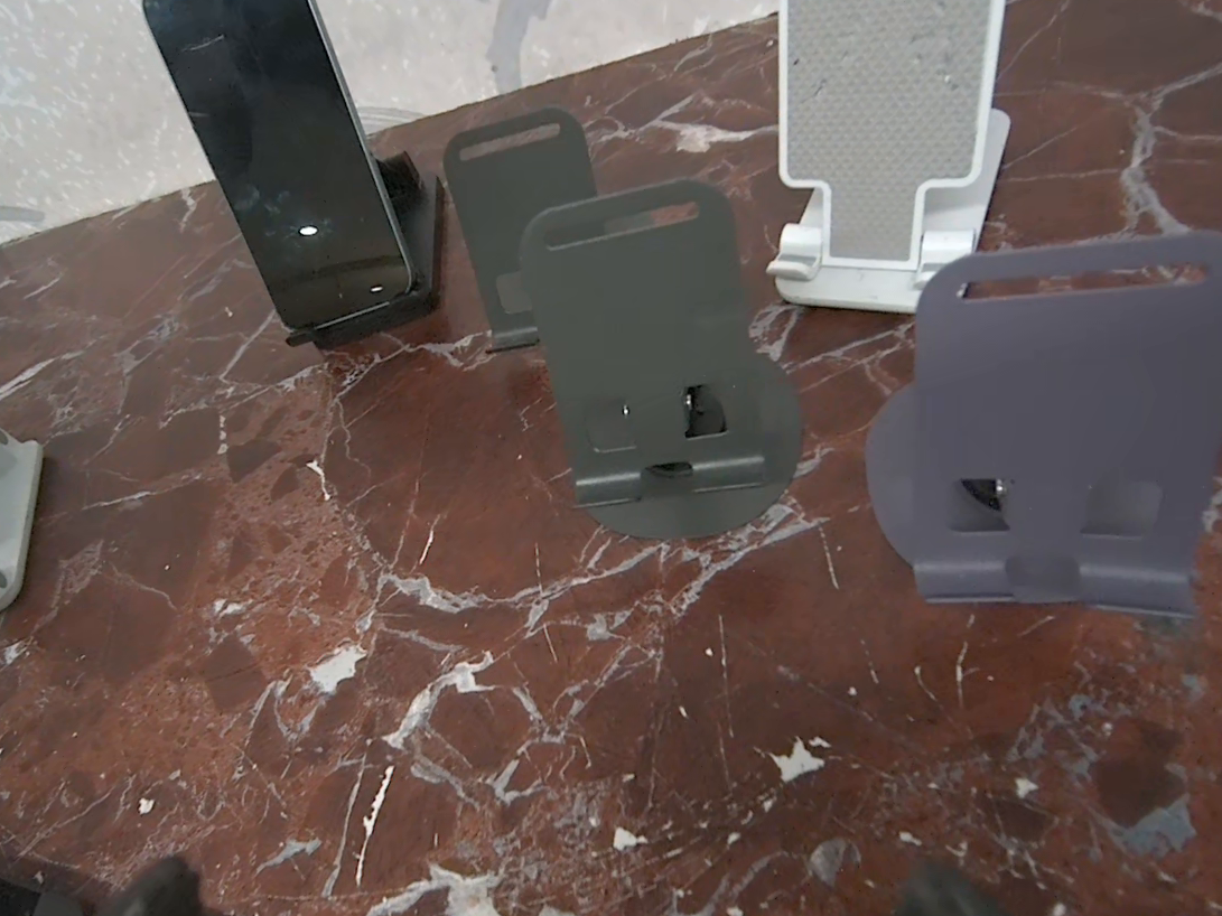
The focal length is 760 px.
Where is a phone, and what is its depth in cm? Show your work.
Location: (272, 134)
Edge pixels: (209, 161), (351, 105)
Apparent size = √((351 − 209)² + (161 − 105)²) = 153 px
Physical size ≈ 7.0 cm
Distance from the camera = focal length × physical size / apparent size = 760 × 7.0 / 153 = 34.8 cm
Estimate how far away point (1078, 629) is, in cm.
19.9
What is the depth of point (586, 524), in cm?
27.0
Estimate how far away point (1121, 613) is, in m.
0.198
